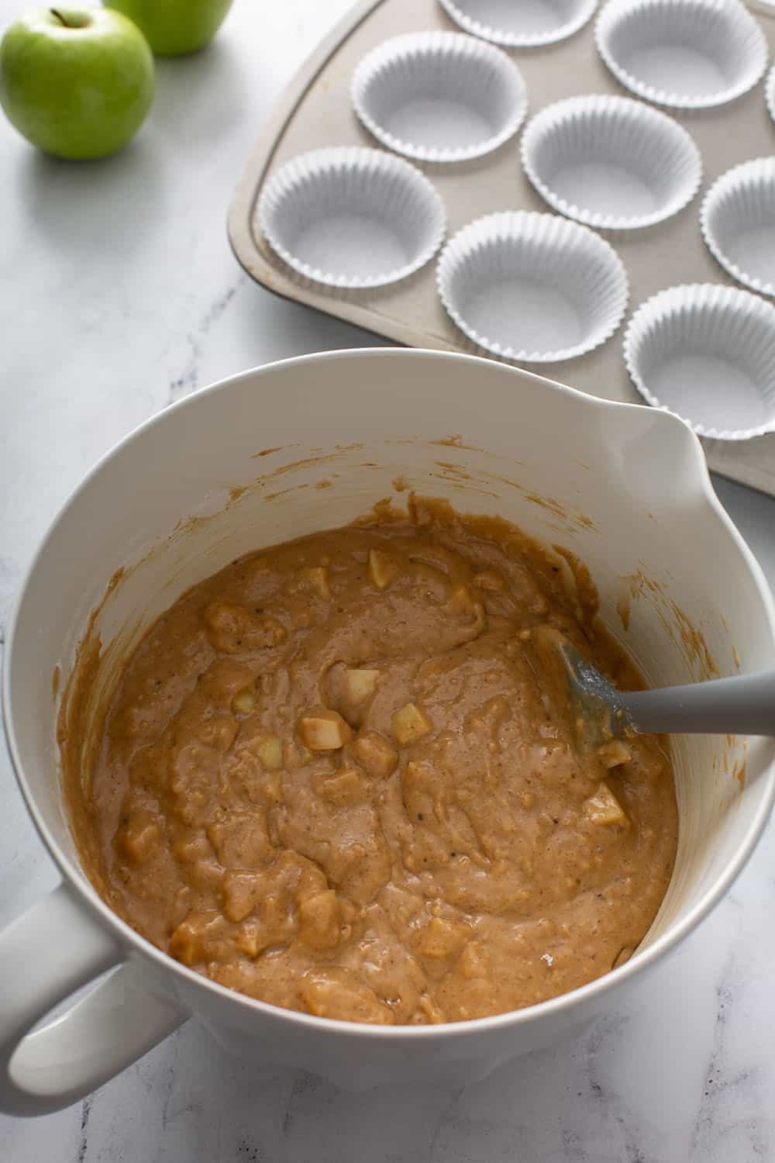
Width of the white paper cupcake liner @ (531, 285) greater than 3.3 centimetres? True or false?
True.
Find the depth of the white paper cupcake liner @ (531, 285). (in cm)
About 60.7 centimetres.
